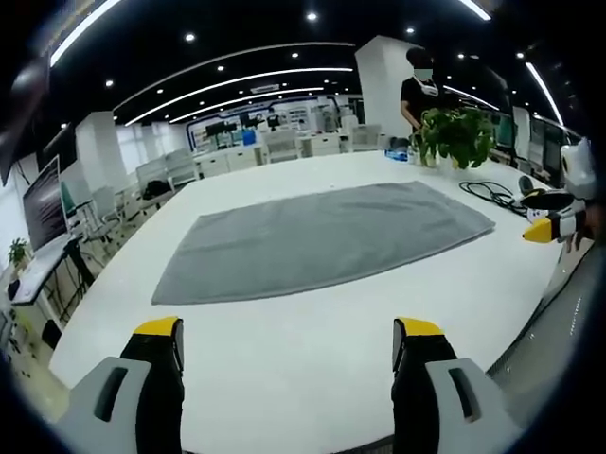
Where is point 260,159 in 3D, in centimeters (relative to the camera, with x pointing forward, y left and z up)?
(275.0, 52.4, 103.3)

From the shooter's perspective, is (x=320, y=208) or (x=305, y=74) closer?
(x=320, y=208)

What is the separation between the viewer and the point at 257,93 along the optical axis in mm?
5027

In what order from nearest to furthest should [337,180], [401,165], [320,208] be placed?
[320,208]
[337,180]
[401,165]

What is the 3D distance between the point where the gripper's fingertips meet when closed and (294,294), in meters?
0.143

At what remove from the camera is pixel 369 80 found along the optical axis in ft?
9.304

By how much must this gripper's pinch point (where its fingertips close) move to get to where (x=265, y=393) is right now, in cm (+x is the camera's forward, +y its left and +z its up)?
(2.1, 2.8, -10.7)

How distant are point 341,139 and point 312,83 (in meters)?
3.913

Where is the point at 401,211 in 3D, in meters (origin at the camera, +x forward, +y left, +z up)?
(0.424, -0.242, 0.046)

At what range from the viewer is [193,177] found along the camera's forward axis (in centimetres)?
251.6

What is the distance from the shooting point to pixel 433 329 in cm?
8.0

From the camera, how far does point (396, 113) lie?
2493 millimetres

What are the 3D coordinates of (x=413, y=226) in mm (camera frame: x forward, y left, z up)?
(361, -236, 9)

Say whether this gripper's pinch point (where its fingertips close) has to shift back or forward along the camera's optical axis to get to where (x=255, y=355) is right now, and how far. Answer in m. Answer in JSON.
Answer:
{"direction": "forward", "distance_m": 0.063}

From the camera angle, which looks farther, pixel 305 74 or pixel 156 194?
pixel 305 74

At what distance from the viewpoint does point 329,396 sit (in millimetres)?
137

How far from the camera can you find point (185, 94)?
3.791m

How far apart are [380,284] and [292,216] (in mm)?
274

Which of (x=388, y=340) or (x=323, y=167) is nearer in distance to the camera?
(x=388, y=340)

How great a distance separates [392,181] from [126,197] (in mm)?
3492

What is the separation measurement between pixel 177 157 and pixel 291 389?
304.8 cm

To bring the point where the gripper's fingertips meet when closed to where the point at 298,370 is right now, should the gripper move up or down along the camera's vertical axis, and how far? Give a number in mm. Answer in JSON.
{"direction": "down", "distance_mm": 90}

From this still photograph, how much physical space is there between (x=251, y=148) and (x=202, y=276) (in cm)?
261.4

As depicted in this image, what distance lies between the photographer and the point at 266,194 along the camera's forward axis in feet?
2.100

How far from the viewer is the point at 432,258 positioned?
0.903ft

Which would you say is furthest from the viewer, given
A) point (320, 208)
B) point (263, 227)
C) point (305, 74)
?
point (305, 74)

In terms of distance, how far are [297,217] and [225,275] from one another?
0.722 ft
